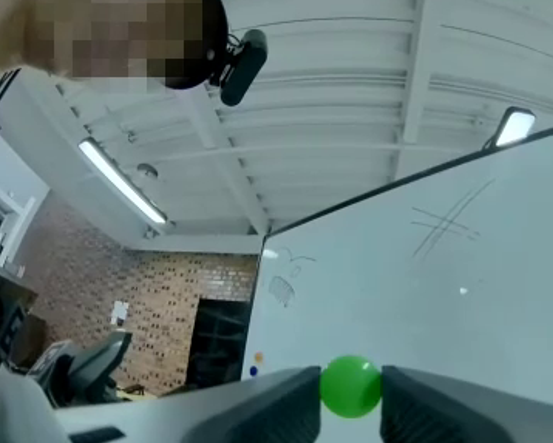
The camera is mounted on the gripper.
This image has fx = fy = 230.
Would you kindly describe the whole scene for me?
The view looks up at a white ceiling with beams and lit lamps, and a large whiteboard with some dark marks on it fills much of the right side. A brick wall is visible on the left. At the bottom, a bright green round object sits between two dark gripper jaws.
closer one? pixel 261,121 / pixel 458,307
Of pixel 261,121 and pixel 458,307, nearest the camera position is pixel 458,307.
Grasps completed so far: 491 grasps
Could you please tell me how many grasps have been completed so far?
So far, 491 grasps have been completed.
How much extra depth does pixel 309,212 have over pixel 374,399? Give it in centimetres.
The additional distance from the camera to pixel 309,212, beyond pixel 374,399, is 256 centimeters.
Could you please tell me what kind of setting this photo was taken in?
It was taken indoors, in a room with a white beamed ceiling and a brick wall.
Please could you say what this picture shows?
The picture shows a bright green round object between the dark jaws of a gripper, with a large whiteboard and a white ceiling behind it.
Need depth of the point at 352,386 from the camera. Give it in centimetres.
Along the camera's viewing axis, the point at 352,386 is 9 centimeters out.
